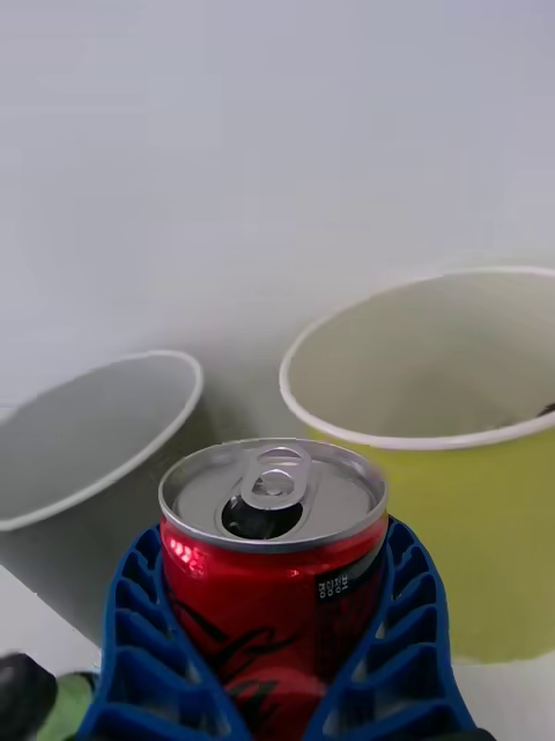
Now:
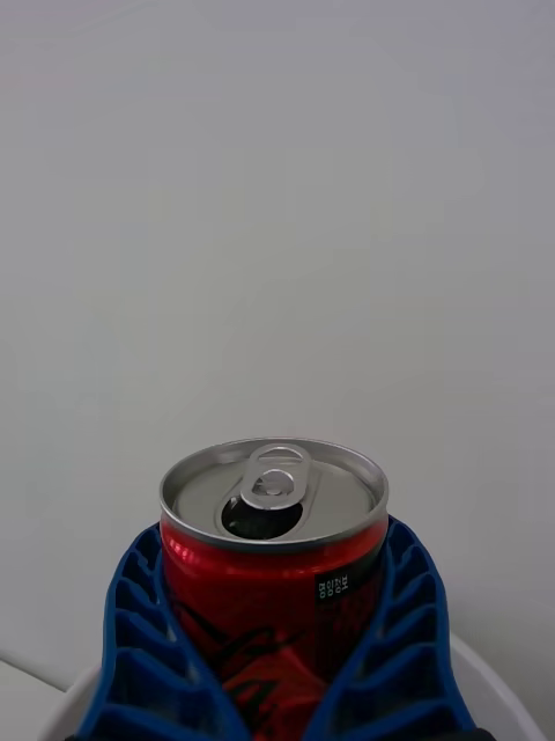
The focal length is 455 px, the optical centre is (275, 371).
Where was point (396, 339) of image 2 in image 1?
[83, 178]
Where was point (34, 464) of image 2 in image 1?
out of view
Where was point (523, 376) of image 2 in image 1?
[151, 179]
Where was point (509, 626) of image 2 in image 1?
[202, 328]
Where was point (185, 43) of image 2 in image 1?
out of view
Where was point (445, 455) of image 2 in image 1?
[135, 241]
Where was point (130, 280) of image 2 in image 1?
out of view
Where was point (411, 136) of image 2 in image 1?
[38, 40]
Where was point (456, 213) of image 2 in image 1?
[81, 88]
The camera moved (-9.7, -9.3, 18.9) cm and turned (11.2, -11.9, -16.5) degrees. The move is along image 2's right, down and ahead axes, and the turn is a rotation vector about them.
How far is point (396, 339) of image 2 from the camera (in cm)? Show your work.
In image 1: (83, 178)
Lens distortion: small
Without the rotation = (83, 178) rotated by (-11.2, 11.9, 16.5) degrees = (237, 254)
Disparity in x = 237 - 396 = -159 px
Pixels from centre = 237 - 275 = -38 px
Depth = (focal length * move right - pixels from centre * move ahead) / disparity = (455 * (-9.7) - (-38) * 18.9) / (-159) = (-4413.5 - (-718.2)) / (-159) = -3695.3 / (-159) = 23.2 cm
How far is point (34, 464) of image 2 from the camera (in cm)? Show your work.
In image 1: out of view, so can't triangulate
Estimated depth ≈ 36.8 cm
